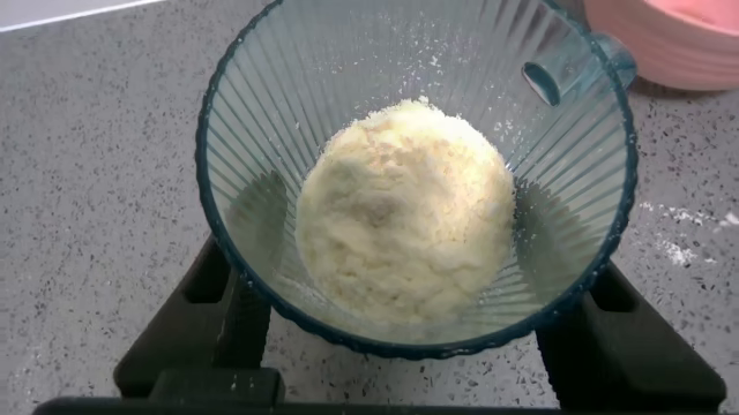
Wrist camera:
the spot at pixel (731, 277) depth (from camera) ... 7.4 inches.
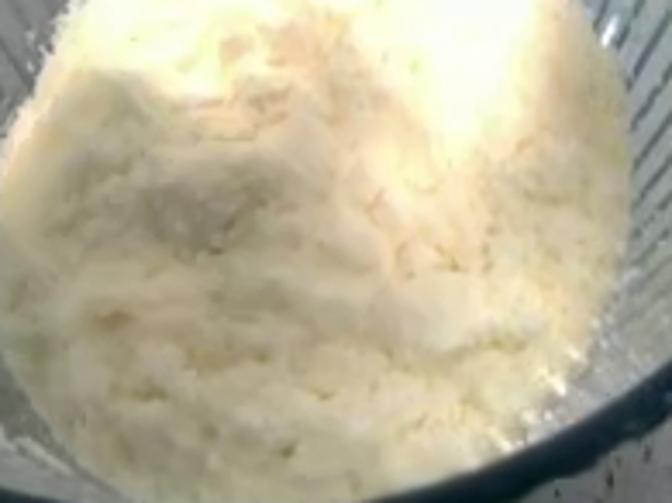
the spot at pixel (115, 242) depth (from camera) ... 4.8 inches.
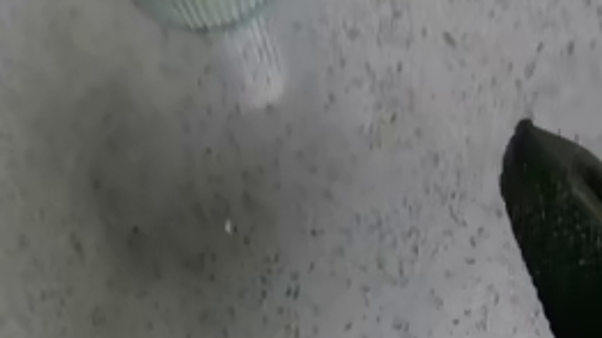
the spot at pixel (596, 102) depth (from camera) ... 12.1 inches.
